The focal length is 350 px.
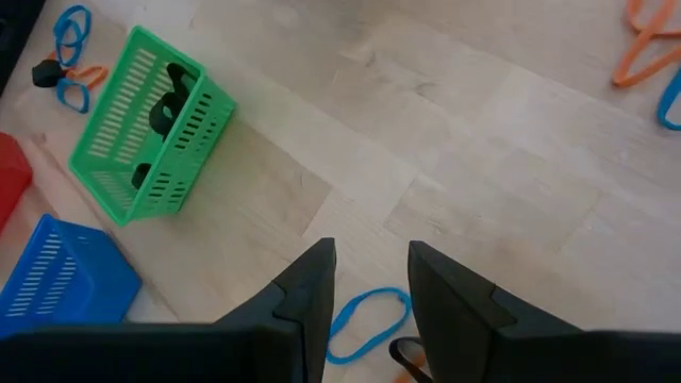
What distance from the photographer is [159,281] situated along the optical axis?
340 mm

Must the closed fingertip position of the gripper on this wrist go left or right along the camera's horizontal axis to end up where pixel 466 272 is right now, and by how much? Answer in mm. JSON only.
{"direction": "right", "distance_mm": 19}

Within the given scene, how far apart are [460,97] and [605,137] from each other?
3.54 inches

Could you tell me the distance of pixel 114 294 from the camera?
0.316 m

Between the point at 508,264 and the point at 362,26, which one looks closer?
the point at 508,264

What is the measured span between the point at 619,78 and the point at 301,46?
0.762 feet

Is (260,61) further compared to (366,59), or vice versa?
(260,61)

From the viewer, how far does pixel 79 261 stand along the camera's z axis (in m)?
0.303

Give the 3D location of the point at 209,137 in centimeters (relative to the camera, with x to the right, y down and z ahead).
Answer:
(-12.1, -5.1, 31.4)

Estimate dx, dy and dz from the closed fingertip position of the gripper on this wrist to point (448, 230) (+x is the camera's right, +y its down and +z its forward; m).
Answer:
(0.062, 0.006, 0.124)

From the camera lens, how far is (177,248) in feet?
1.099

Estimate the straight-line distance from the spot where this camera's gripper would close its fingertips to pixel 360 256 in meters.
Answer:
0.151

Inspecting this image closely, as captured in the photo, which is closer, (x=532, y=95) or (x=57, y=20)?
(x=532, y=95)

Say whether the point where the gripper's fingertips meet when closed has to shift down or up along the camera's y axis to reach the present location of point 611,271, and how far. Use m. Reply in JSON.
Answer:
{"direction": "down", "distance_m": 0.026}

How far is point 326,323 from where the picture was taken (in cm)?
8.3

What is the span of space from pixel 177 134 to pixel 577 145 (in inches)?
11.30

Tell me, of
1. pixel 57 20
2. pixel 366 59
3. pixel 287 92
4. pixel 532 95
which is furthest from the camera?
pixel 57 20

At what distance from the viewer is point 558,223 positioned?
0.680 ft

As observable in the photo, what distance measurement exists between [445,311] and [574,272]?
0.558 feet

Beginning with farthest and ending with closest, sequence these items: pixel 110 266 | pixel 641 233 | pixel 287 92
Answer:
1. pixel 110 266
2. pixel 287 92
3. pixel 641 233

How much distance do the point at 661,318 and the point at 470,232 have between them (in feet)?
0.344

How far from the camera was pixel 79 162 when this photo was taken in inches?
13.00

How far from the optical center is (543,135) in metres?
0.216

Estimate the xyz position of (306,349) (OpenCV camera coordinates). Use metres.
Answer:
(-0.006, 0.027, 0.061)

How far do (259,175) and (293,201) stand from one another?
4.4 centimetres

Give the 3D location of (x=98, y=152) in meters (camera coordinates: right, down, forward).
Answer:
(-0.243, -0.041, 0.340)

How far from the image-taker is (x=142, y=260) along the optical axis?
13.94 inches
